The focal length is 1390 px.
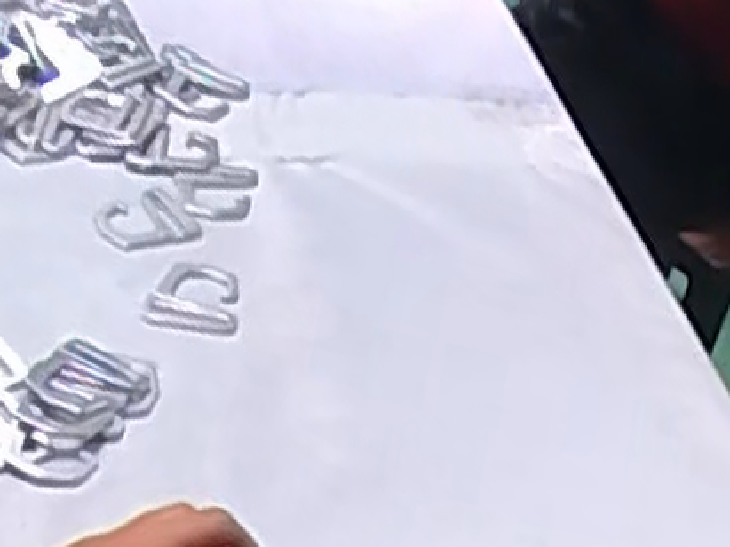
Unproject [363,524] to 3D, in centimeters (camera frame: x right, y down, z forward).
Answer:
(-0.1, 11.3, 62.7)

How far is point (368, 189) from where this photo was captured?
0.840 meters

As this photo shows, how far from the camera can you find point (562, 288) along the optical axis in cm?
78.5

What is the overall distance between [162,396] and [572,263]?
26.2 cm

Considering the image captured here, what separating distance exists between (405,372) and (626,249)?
20.2 cm

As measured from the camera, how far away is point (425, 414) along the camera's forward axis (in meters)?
0.690

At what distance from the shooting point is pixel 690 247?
3.786ft

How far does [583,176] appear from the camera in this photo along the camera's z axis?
2.956ft

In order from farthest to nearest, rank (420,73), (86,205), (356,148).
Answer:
1. (420,73)
2. (356,148)
3. (86,205)

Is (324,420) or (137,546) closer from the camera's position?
(137,546)

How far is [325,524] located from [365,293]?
0.168 meters

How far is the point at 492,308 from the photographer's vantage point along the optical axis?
0.756 metres

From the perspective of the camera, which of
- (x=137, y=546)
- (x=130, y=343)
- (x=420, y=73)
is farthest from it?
(x=420, y=73)

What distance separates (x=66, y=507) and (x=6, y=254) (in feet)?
0.622

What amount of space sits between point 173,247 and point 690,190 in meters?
0.515

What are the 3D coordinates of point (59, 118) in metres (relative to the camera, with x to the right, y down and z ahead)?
(-0.184, -0.093, 0.840)

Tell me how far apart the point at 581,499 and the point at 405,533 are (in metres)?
0.090

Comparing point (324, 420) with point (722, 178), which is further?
point (722, 178)

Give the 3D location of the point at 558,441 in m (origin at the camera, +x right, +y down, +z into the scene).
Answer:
(0.095, 0.082, 0.681)

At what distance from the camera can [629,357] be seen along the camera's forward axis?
0.748 meters

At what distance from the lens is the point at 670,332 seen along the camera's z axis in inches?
30.82

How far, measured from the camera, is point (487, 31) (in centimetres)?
103.9

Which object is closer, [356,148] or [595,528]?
[595,528]
